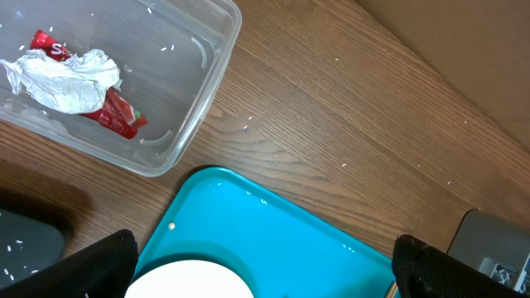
Q1. Report the depth value at the red wrapper seen at 118,117. Measure in centimetres.
A1. 29.7 cm

Q2. Looking at the image, how far left or right of the fingertips is the red wrapper seen at 118,117 (centimetres)?
A2. 16.4 cm left

